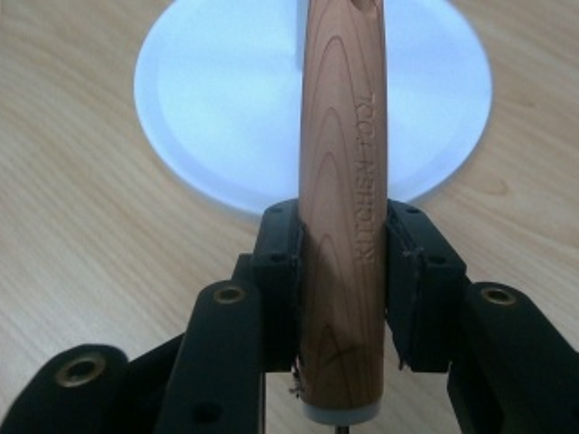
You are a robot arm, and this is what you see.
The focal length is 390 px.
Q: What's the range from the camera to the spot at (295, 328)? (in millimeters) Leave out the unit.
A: 82
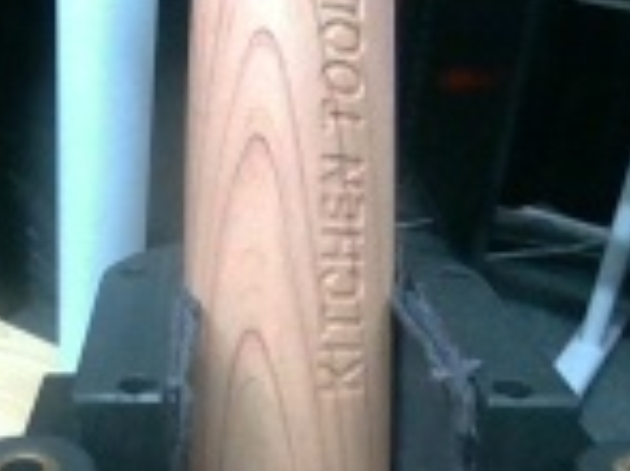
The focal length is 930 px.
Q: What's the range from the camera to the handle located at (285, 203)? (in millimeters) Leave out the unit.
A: 92
